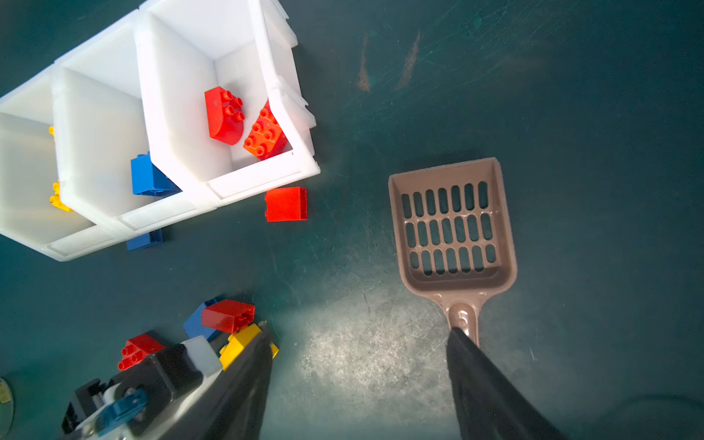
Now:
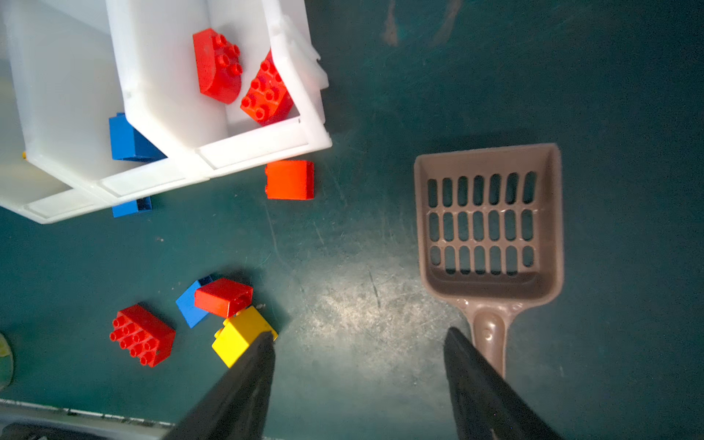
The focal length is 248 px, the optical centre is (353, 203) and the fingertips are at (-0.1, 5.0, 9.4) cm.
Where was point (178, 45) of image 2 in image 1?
[192, 101]
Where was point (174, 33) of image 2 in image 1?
[189, 92]
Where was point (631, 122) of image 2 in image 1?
[555, 138]
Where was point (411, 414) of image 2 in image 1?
[405, 415]
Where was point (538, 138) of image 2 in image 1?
[485, 155]
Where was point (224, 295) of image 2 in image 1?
[229, 311]
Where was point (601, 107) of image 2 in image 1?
[532, 128]
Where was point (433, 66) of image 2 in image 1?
[398, 105]
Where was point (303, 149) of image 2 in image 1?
[296, 176]
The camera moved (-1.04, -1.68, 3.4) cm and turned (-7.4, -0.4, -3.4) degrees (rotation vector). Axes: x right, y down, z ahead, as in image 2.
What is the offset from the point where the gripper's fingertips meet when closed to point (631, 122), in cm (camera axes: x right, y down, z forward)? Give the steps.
Match in image 1: (555, 138)
Lens distortion: small
Without the rotation = (555, 138) rotated by (7.4, 0.4, 3.4) degrees = (571, 115)
Shift in x = 571 - 631 = -60 px
Pixels from centre = 571 - 353 = 218 px
Depth = (focal length * move right - pixels from centre * move ahead) / shift = (248 * (-1.04) - 218 * 3.4) / (-60) = (-257.92 - 741.2) / (-60) = -999.12 / (-60) = 16.7 cm
Right of the camera ≈ 18.8 cm
Down from the camera ≈ -5.1 cm
Offset = (right, down, depth) - fingertips = (18.8, -5.1, 16.7) - (-0.1, 5.0, 9.4) = (18.9, -10.1, 7.3) cm
If I closed now, would that point be between the fingertips? no
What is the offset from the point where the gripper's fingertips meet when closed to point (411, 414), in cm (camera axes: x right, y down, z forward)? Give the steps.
Match in image 1: (405, 415)
Lens distortion: small
Without the rotation = (405, 415) rotated by (7.4, 0.4, 3.4) degrees = (391, 367)
Shift in y = 367 - 414 = -47 px
Pixels from centre = 367 - 203 = 164 px
Depth = (focal length * move down - pixels from centre * move ahead) / shift = (248 * (-1.68) - 164 * 3.4) / (-47) = (-416.64 - 557.6) / (-47) = -974.24 / (-47) = 20.7 cm
Right of the camera ≈ 4.9 cm
Down from the camera ≈ 16.5 cm
Offset = (right, down, depth) - fingertips = (4.9, 16.5, 20.7) - (-0.1, 5.0, 9.4) = (5.0, 11.5, 11.3) cm
If I closed now, would that point be between the fingertips? no
